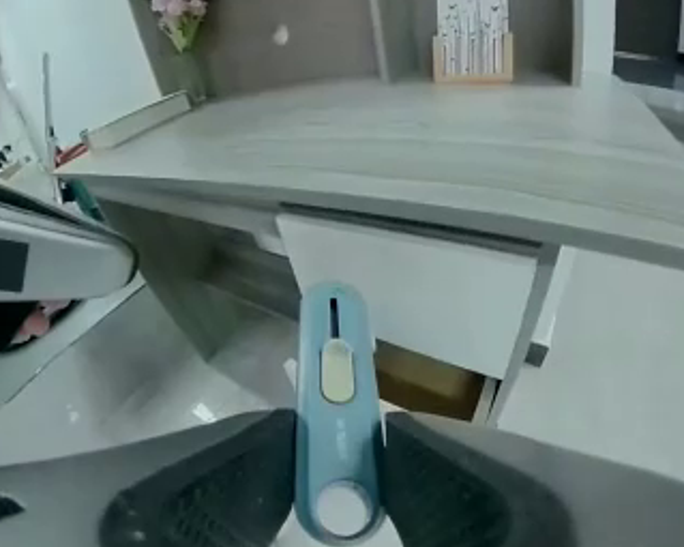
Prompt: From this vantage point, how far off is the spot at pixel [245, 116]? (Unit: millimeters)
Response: 425

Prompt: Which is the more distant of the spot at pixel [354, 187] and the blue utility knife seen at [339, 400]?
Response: spot at pixel [354, 187]

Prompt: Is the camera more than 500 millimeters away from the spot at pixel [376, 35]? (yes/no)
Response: No

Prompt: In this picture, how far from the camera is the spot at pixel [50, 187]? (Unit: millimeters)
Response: 1122

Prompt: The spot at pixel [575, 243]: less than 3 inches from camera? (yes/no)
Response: No

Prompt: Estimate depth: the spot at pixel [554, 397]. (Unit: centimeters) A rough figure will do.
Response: 70

